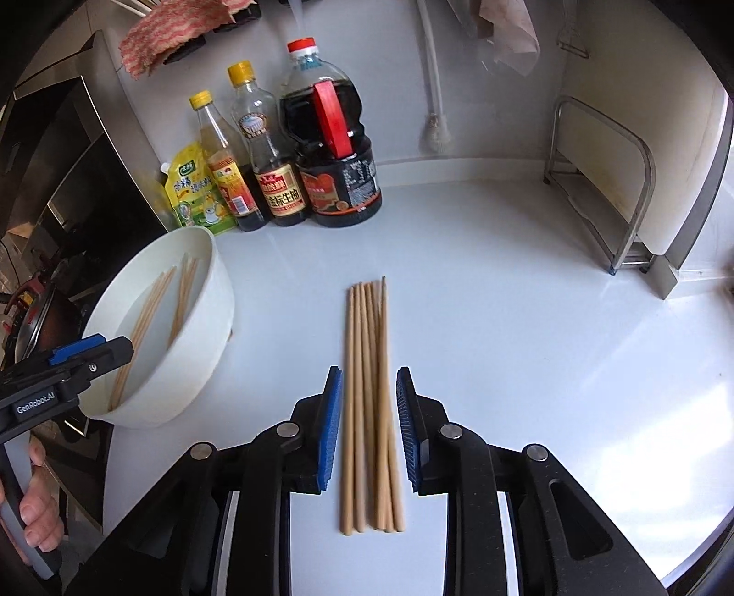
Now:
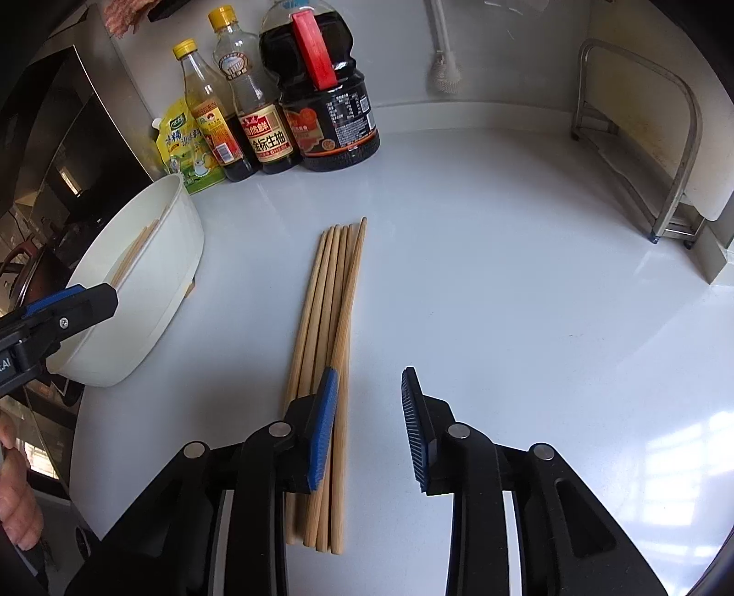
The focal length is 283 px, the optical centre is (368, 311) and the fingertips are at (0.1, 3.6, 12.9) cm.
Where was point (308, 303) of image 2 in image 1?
[349, 352]
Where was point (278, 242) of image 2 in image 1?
[308, 296]
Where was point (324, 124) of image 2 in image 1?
[339, 188]
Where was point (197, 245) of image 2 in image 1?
[231, 298]
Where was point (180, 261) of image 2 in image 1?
[222, 315]
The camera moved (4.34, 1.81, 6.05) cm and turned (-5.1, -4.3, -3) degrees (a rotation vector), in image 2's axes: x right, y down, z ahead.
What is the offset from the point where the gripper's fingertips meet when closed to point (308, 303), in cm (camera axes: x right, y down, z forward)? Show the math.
Same point in image 1: (349, 352)
Lens distortion: small
Without the rotation = (349, 352) rotated by (5.1, 4.3, 3) degrees = (369, 326)
Shift in x = 369 − 308 = 61 px
Pixels from centre = 369 − 368 = 1 px
Depth = (focal length × move right − pixels from centre × move ahead) / shift = (283 × 4.34 − 1 × 6.05) / 61 = (1228.22 − 6.05) / 61 = 1222.17 / 61 = 20.0 cm
Right of the camera = (x − centre x) × depth / focal length = (308 − 368) × 20.0 / 283 = -4.2 cm
Down from the camera = (y − centre y) × depth / focal length = (303 − 311) × 20.0 / 283 = -0.6 cm
From the fingertips = (right, down, depth) − fingertips = (-4.2, -0.6, 20.0) − (0.1, 3.6, 12.9) = (-4.3, -4.2, 7.1) cm
Between the fingers? no
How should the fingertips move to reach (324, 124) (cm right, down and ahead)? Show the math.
Same point in image 1: (339, 188)
Lens distortion: too large to triangulate
Depth ≈ 24.9 cm
Right of the camera ≈ -4.7 cm
Down from the camera ≈ -19.9 cm
From the fingertips = (right, down, depth) − fingertips = (-4.7, -19.9, 24.9) − (0.1, 3.6, 12.9) = (-4.8, -23.5, 12.0) cm
Between the fingers? no
